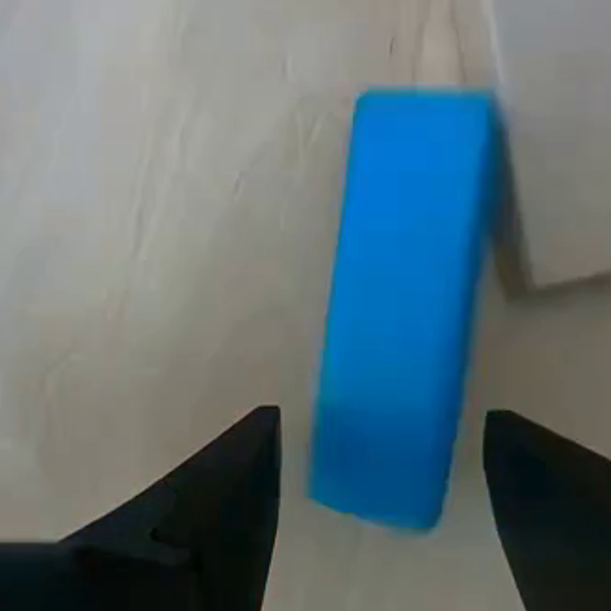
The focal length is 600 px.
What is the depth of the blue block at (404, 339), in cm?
9.7
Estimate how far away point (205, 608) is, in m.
0.06
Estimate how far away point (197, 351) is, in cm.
12.1
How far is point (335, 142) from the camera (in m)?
0.12
